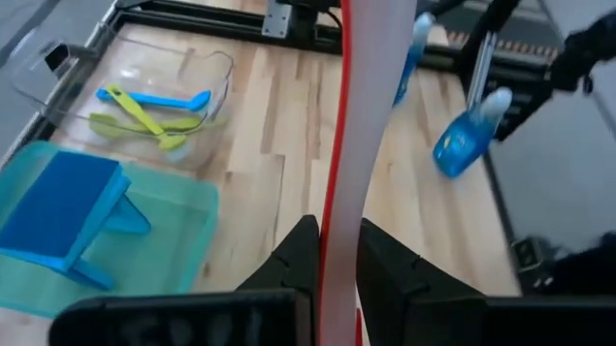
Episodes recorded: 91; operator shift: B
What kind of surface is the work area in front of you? It's a light wooden tabletop with a pattern of joined strips.
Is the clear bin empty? No, there are blue and yellow-green utensils in it.
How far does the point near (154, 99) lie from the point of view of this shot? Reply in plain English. I'd estimate 53.0 centimetres.
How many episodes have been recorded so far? 91 episodes
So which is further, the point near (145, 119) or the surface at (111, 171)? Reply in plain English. The more distant is the point near (145, 119).
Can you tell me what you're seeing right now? I see my dark gripper with a long white and red object at its jaws, above a wooden table with a clear bin of blue and yellow-green utensils, a teal tray holding a blue item, and robot hardware in the background.
